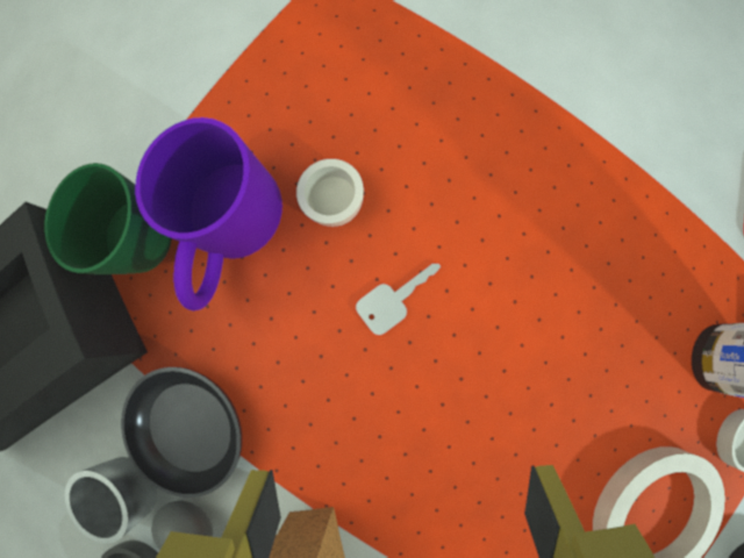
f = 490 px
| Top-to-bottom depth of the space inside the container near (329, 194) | 0.017 meters |
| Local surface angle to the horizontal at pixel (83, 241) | 84° |
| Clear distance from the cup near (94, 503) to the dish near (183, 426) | 0.006 meters |
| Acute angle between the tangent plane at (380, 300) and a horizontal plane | 0° |
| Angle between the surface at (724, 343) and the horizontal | 90° |
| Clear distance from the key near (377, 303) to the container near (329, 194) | 0.045 meters |
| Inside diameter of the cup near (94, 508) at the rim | 0.044 meters |
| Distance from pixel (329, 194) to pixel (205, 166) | 0.086 meters |
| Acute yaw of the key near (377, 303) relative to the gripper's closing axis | 36° |
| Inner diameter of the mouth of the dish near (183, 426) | 0.083 meters |
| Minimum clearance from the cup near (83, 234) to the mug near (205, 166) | 0.007 meters |
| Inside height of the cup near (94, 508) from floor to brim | 0.044 meters |
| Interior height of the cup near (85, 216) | 0.063 meters |
